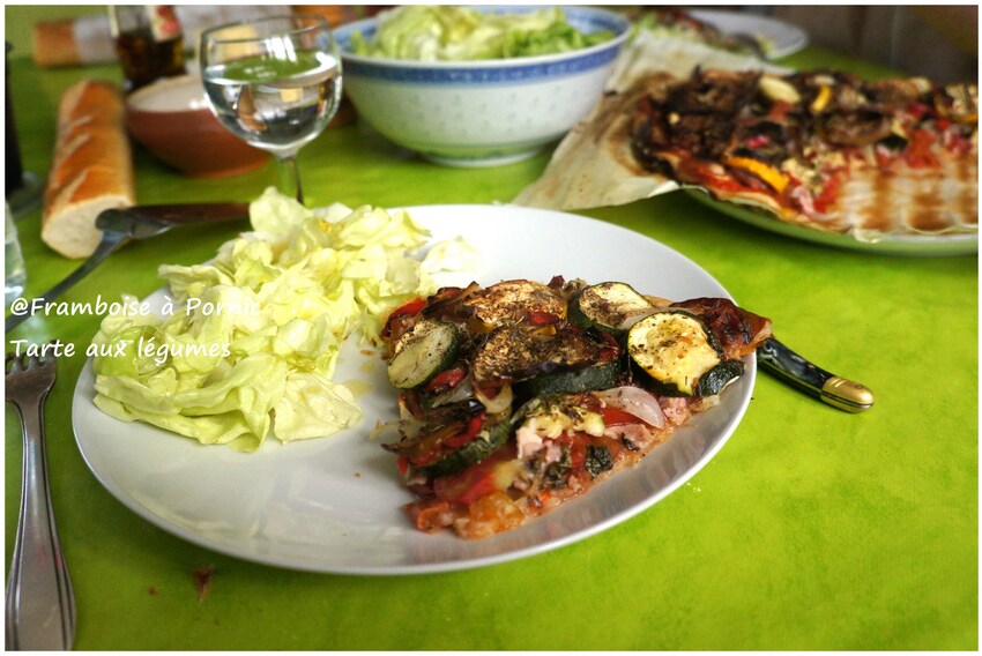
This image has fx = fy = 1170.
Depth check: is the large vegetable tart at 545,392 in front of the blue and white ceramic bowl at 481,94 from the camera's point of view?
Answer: yep
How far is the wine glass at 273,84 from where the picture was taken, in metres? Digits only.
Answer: 0.699
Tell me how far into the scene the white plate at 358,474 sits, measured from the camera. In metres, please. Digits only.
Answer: 0.529
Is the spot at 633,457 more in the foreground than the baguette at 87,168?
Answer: yep
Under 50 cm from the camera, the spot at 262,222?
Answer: nope
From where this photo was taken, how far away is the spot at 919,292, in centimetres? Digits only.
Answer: 66.6
